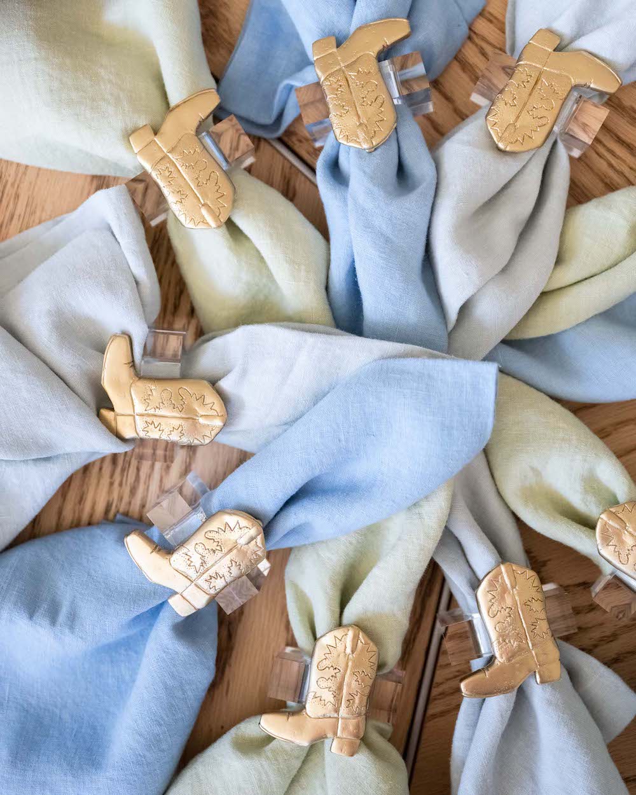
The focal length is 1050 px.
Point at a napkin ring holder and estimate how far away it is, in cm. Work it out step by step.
Location: (202, 552)
Edges: (148, 515), (259, 590)
Span in the image = sqrt((259 - 148)**2 + (590 - 515)**2) = 134 px
Physical span ~ 5.0 cm
Distance from the camera = focal length * physical span / span in the image = 1050 * 5.0 / 134 = 39.2 cm
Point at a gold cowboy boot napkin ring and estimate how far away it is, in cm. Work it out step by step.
Location: (544, 96)
Edges: (474, 101), (620, 85)
Span in the image = sqrt((620 - 474)**2 + (101 - 85)**2) = 147 px
Physical span ~ 5.7 cm
Distance from the camera = focal length * physical span / span in the image = 1050 * 5.7 / 147 = 40.7 cm
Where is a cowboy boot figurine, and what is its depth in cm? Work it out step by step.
Location: (187, 165)
Edges: (171, 107), (206, 228)
Span in the image = sqrt((206 - 171)**2 + (228 - 107)**2) = 126 px
Physical span ~ 4.8 cm
Distance from the camera = focal length * physical span / span in the image = 1050 * 4.8 / 126 = 40.0 cm
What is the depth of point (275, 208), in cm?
41.1
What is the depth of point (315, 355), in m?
0.387
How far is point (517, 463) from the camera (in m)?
0.409
